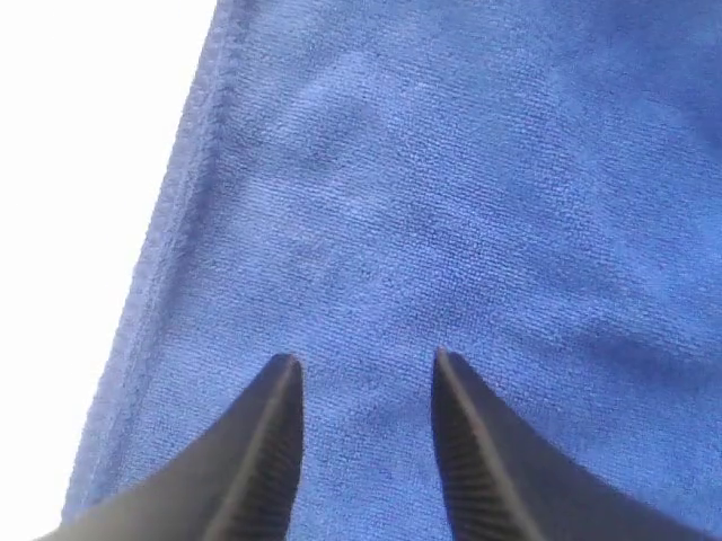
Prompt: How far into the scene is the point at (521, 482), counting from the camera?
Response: 7.1 cm

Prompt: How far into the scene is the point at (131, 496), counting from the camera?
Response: 6.9 cm

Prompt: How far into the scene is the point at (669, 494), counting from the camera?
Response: 15.7 cm

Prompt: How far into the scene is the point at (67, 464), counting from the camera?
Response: 17.2 cm

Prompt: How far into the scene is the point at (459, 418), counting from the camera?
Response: 9.8 cm

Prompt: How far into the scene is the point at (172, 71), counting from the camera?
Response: 17.3 cm

